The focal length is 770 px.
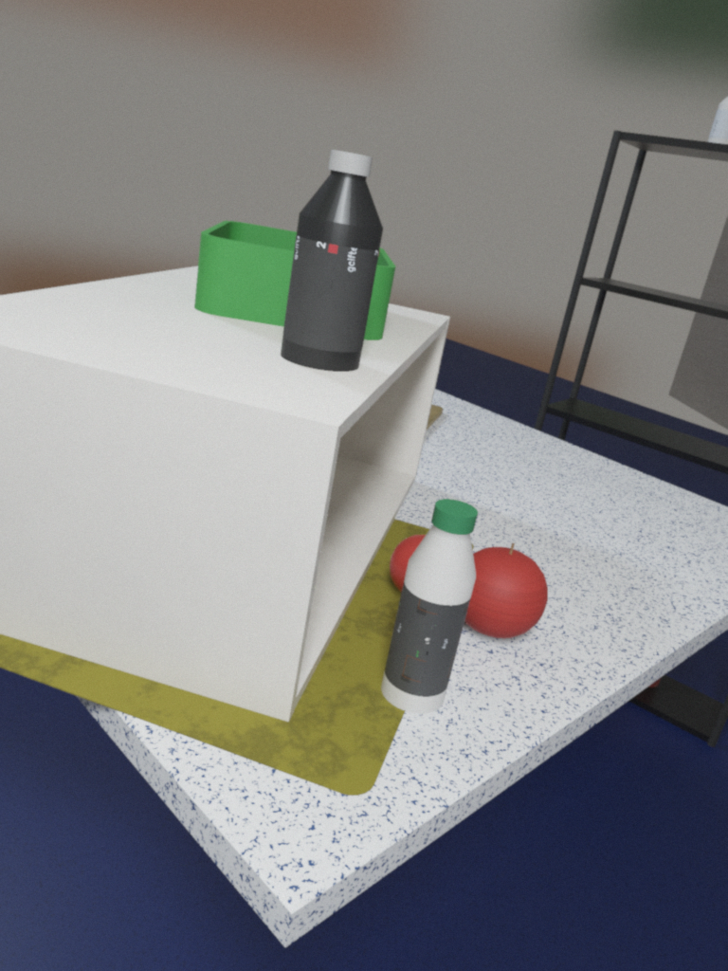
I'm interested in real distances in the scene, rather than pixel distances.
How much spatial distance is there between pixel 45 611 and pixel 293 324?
0.894 ft

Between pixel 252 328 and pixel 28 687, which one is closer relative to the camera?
pixel 252 328

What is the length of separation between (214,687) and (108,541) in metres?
0.124

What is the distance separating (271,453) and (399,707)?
222 mm

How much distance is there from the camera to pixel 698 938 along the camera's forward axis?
1.291m

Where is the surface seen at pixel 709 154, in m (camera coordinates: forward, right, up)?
(1.617, 0.725, 0.695)

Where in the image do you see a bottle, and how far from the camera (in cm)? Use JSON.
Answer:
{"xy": [333, 269], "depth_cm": 54.5}

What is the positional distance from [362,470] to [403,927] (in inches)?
29.75

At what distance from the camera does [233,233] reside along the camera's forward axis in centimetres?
85.9

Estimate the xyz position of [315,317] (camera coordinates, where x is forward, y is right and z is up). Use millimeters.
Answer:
(559, -35, 122)

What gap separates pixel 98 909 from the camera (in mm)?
1153

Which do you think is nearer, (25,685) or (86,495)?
(86,495)

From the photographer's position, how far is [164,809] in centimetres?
134.7

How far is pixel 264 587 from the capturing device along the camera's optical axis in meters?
0.499

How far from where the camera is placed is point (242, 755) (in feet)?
1.617

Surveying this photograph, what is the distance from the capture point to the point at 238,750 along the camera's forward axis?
49.6 cm

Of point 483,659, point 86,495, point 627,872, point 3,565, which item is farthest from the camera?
point 627,872

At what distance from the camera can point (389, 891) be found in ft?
4.168
